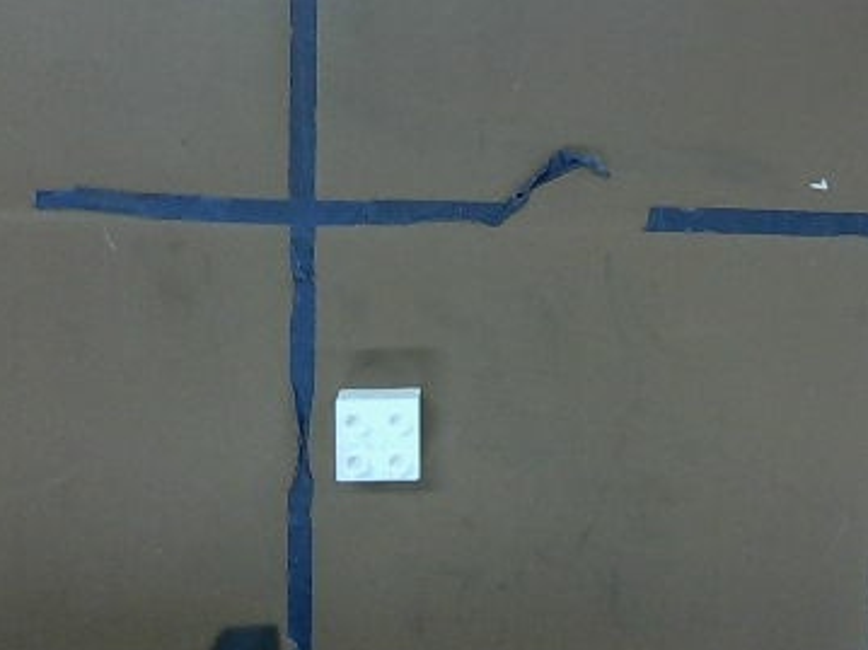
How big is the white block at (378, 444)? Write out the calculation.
True span ≈ 3.5 cm
Endpoints: (378, 390), (378, 482)
Apparent span = 482 - 390 = 92 px
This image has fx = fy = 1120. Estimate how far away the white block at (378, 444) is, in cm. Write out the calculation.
Distance from the camera = focal length · true span / apparent span = 1120 · 3.5 / 92 = 42.6 cm
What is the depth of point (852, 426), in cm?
45.4
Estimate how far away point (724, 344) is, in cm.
44.9
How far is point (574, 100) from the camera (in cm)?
43.7
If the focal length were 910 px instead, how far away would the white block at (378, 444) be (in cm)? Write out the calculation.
Distance from the camera = focal length · true span / apparent span = 910 · 3.5 / 92 = 34.6 cm
